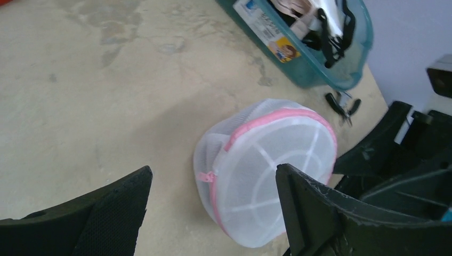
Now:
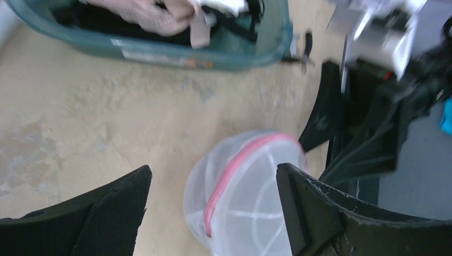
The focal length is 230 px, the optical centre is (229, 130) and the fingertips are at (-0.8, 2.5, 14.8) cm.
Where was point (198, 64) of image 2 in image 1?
[279, 51]
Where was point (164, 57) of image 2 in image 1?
[263, 26]
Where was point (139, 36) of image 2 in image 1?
out of view
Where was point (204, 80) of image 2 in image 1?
[270, 71]
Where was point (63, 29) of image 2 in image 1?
out of view
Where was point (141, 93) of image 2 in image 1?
[223, 41]
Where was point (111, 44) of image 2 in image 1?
out of view
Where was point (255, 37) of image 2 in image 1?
[331, 64]
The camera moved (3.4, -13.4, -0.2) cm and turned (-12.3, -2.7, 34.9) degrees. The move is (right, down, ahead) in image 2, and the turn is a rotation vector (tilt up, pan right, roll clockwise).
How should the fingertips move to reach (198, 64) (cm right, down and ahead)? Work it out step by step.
Match in image 1: (279, 51)
Lens distortion: small
Without the rotation = (279, 51) rotated by (12.3, 2.7, -34.9) degrees = (219, -28)
Disparity in y = -28 − 64 = -92 px
Pixels from centre = -28 − 130 = -158 px
Depth = (focal length × move down − pixels from centre × move ahead) / disparity = (230 × (-13.4) − (-158) × (-0.2)) / (-92) = (-3082 − 31.6) / (-92) = -3113.6 / (-92) = 33.8 cm
Right of the camera = (x − centre x) × depth / focal length = (198 − 229) × 33.8 / 230 = -4.6 cm
Down from the camera = (y − centre y) × depth / focal length = (64 − 130) × 33.8 / 230 = -9.7 cm
Offset = (right, down, depth) − fingertips = (-4.6, -9.7, 33.8) − (-0.8, 2.5, 14.8) = (-3.8, -12.2, 19.0) cm
Would the fingertips close on that exact spot? no
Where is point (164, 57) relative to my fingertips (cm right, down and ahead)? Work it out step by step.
Match in image 1: (263, 26)
Lens distortion: small
Without the rotation = (263, 26) rotated by (12.3, 2.7, -34.9) degrees = (188, -43)
Disparity in y = -43 − 57 = -100 px
Pixels from centre = -43 − 130 = -173 px
Depth = (focal length × move down − pixels from centre × move ahead) / disparity = (230 × (-13.4) − (-173) × (-0.2)) / (-100) = (-3082 − 34.6) / (-100) = -3116.6 / (-100) = 31.2 cm
Right of the camera = (x − centre x) × depth / focal length = (164 − 229) × 31.2 / 230 = -8.8 cm
Down from the camera = (y − centre y) × depth / focal length = (57 − 130) × 31.2 / 230 = -9.9 cm
Offset = (right, down, depth) − fingertips = (-8.8, -9.9, 31.2) − (-0.8, 2.5, 14.8) = (-8.0, -12.4, 16.4) cm
Would the fingertips close on that exact spot? no
